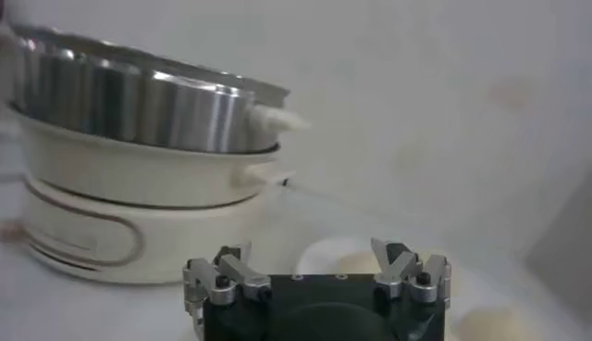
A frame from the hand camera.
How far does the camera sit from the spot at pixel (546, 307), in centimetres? 50.7 centimetres
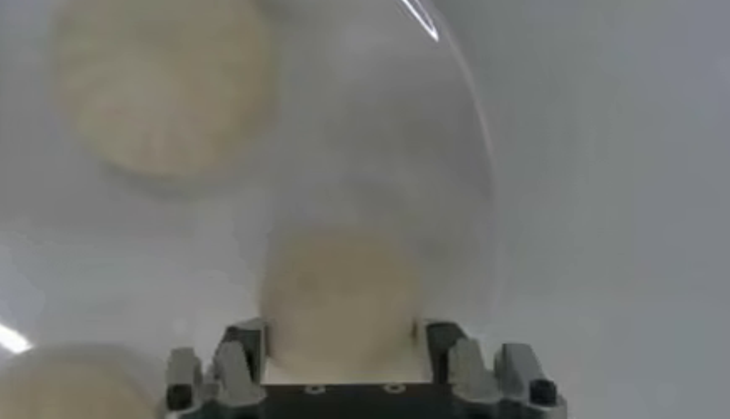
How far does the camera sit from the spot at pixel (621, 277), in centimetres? 29.7 centimetres
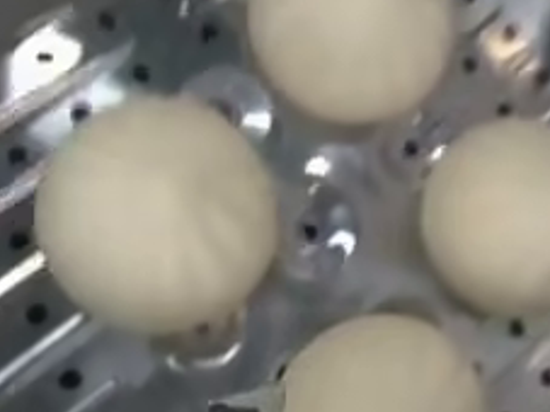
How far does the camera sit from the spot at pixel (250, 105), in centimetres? 30.1 centimetres
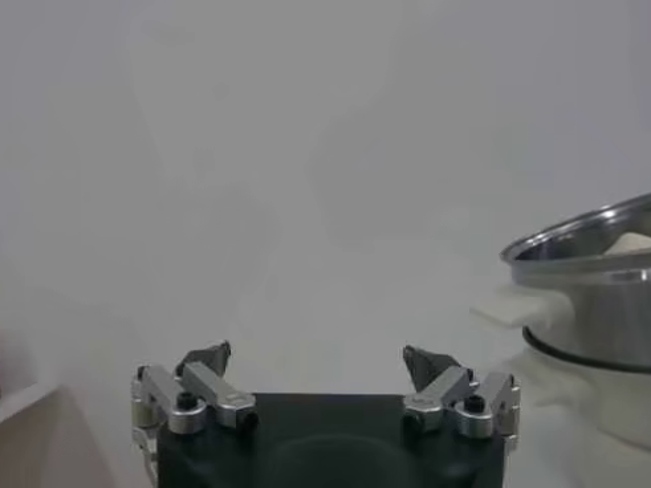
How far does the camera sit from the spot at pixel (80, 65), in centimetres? 63.3 centimetres
